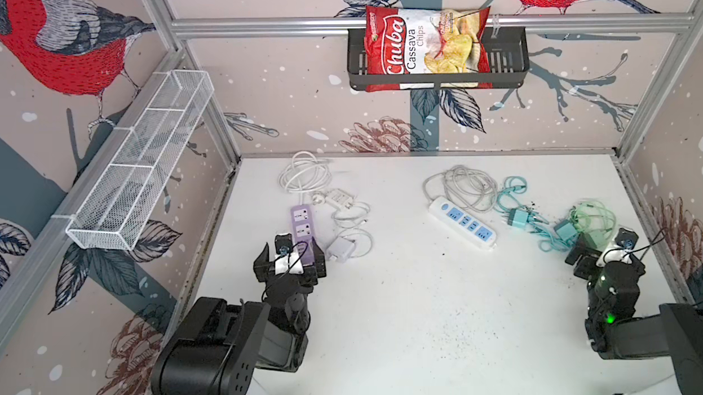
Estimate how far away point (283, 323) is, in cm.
70.9
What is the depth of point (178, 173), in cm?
102.3
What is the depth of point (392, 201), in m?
1.121
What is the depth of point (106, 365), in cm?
76.1
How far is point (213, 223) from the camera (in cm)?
114.6
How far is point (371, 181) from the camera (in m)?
1.185
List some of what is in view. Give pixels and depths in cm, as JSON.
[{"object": "white wire shelf", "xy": [118, 205], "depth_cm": 72.4}, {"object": "white charger adapter", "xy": [340, 196], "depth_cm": 111.1}, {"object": "white purple strip cord", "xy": [309, 174], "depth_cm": 118.7}]
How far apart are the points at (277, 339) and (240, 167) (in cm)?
74.0
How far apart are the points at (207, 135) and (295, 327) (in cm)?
71.6
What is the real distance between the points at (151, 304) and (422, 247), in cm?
62.1
